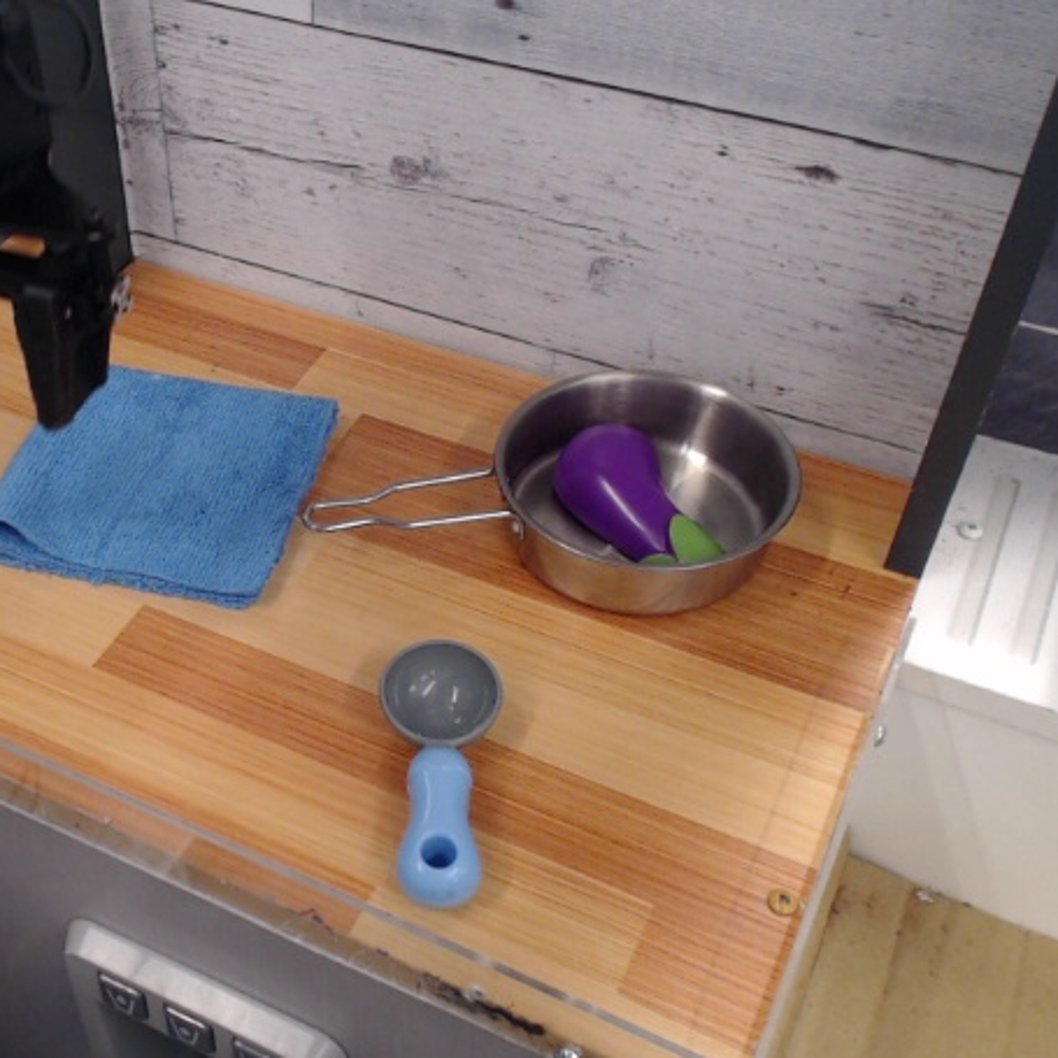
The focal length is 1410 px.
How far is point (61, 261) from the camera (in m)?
0.375
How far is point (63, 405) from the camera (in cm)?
39.9
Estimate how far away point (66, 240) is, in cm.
36.5
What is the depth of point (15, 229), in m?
0.367
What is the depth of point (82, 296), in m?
0.378
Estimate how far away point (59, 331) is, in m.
0.378
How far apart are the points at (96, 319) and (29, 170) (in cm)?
4.7
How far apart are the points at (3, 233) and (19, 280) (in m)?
0.018
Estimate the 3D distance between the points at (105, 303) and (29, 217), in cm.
2.9
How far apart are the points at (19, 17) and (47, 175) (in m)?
0.041
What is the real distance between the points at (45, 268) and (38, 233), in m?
0.013
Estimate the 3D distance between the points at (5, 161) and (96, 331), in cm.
5.3
